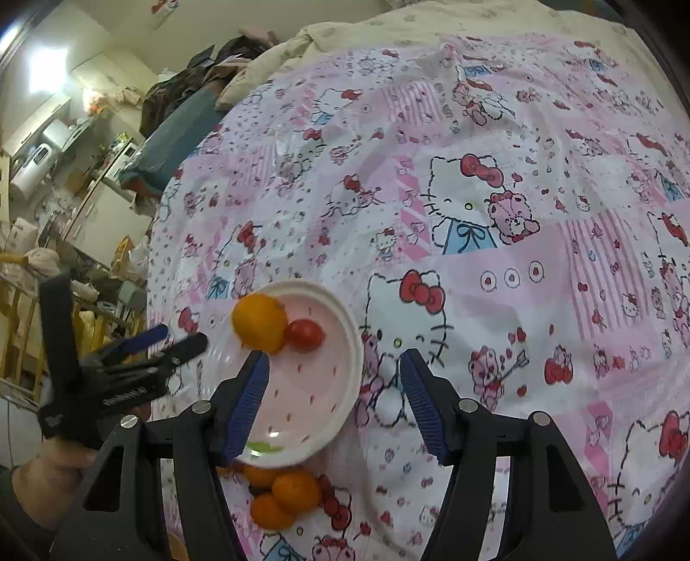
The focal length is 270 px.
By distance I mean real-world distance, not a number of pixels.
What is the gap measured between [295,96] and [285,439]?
0.606 meters

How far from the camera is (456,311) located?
0.198 metres

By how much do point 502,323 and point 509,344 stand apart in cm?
1.8

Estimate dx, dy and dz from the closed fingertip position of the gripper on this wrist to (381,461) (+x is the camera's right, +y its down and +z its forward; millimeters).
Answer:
(36, 99, 45)

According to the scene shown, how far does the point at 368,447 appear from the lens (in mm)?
185

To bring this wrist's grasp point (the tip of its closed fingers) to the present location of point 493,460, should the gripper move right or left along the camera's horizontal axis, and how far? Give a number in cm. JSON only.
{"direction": "right", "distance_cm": 4.1}

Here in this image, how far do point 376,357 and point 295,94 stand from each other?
55.8cm

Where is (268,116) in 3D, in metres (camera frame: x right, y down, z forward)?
(-0.149, -0.389, 0.502)

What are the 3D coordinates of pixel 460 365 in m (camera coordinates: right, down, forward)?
(0.099, 0.061, 0.185)

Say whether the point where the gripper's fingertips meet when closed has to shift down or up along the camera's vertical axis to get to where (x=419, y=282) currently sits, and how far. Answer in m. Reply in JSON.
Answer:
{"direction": "up", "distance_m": 0.041}

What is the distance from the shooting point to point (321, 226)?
12.00 inches

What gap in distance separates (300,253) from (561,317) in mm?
274

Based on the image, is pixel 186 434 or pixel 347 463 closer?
pixel 186 434

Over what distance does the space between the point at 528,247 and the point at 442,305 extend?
0.095 meters

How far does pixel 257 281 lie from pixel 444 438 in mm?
297

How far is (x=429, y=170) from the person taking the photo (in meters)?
0.276

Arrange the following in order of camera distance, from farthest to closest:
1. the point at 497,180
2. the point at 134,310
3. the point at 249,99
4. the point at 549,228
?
the point at 134,310 → the point at 249,99 → the point at 497,180 → the point at 549,228

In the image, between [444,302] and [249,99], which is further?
[249,99]

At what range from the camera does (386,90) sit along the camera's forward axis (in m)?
0.333

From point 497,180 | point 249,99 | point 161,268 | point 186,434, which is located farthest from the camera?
point 249,99

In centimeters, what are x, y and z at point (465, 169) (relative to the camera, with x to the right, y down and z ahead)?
(14.5, -13.0, 24.7)

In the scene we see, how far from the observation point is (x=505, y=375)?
0.548 feet

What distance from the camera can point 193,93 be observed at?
1.899 feet

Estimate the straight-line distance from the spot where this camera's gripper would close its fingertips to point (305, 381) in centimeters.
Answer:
13.9

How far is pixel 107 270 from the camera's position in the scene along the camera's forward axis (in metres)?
1.661

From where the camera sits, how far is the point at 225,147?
477 mm

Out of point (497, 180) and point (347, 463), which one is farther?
point (497, 180)
